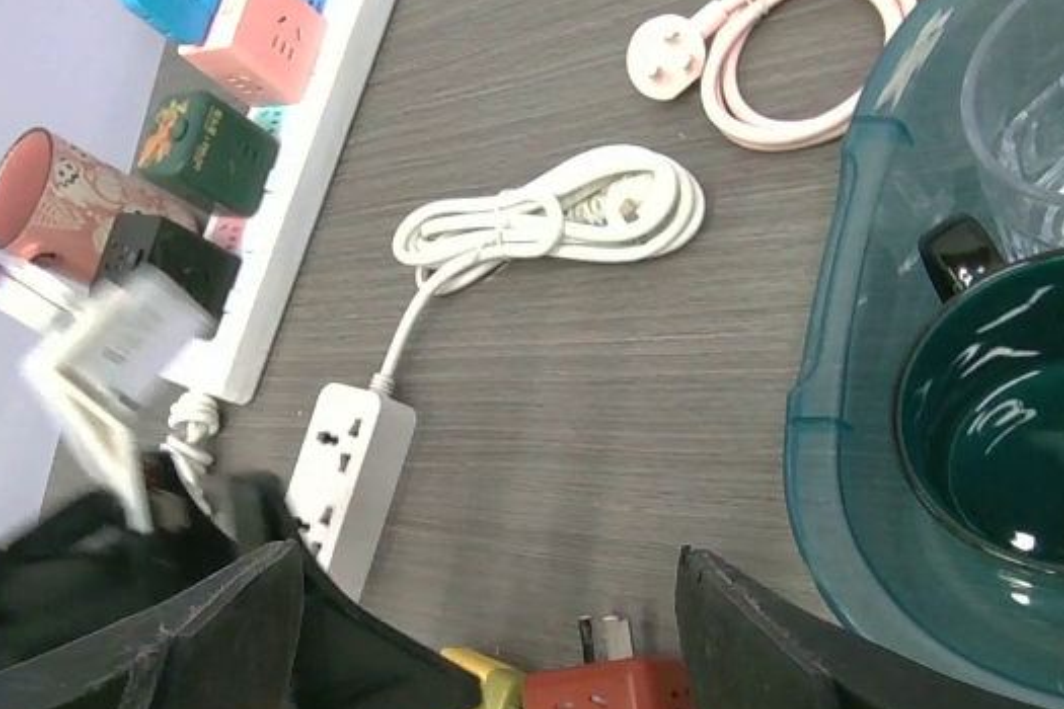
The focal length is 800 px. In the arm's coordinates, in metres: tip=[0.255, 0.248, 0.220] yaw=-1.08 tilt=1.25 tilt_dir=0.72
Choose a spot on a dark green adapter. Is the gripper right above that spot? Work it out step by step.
Dark green adapter: at (211, 148)
Where the gripper would land: (787, 651)
Offset right in the image: about -0.286 m
Offset up in the image: about 0.307 m
Image right, in the arm's axes = (cos(yaw), sin(yaw)) = (cos(-1.08), sin(-1.08)) = (0.471, -0.882)
Image up, in the arm's axes = (-sin(yaw), cos(yaw)) = (0.882, 0.471)
Move = offset right * image right + offset up * image up = -0.286 * (0.471, -0.882) + 0.307 * (0.882, 0.471) = (0.136, 0.397) m
New position = tip + move = (0.255, 0.248) + (0.136, 0.397) = (0.391, 0.645) m
Length of the move = sqrt(0.136^2 + 0.397^2) = 0.420 m
Lined up (within 0.02 m)? 0.420 >= 0.02, so no
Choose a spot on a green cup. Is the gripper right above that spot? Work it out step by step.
Green cup: at (1042, 426)
Where the gripper would land: (787, 651)
Offset right in the image: about 0.097 m
Offset up in the image: about 0.071 m
Image right, in the arm's axes = (cos(yaw), sin(yaw)) = (cos(-1.08), sin(-1.08)) = (0.471, -0.882)
Image up, in the arm's axes = (-sin(yaw), cos(yaw)) = (0.882, 0.471)
Move = offset right * image right + offset up * image up = 0.097 * (0.471, -0.882) + 0.071 * (0.882, 0.471) = (0.108, -0.052) m
New position = tip + move = (0.255, 0.248) + (0.108, -0.052) = (0.363, 0.196) m
Length of the move = sqrt(0.108^2 + (-0.052)^2) = 0.120 m
Lined up (within 0.02 m)? 0.120 >= 0.02, so no
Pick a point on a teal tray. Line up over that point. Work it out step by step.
Teal tray: at (817, 446)
Where the gripper would land: (787, 651)
Offset right in the image: about 0.038 m
Offset up in the image: about 0.052 m
Image right, in the arm's axes = (cos(yaw), sin(yaw)) = (cos(-1.08), sin(-1.08)) = (0.471, -0.882)
Image up, in the arm's axes = (-sin(yaw), cos(yaw)) = (0.882, 0.471)
Move = offset right * image right + offset up * image up = 0.038 * (0.471, -0.882) + 0.052 * (0.882, 0.471) = (0.064, -0.009) m
New position = tip + move = (0.255, 0.248) + (0.064, -0.009) = (0.319, 0.239) m
Length of the move = sqrt(0.064^2 + (-0.009)^2) = 0.065 m
Lined up before the move (within 0.02 m)? 0.065 >= 0.02, so no
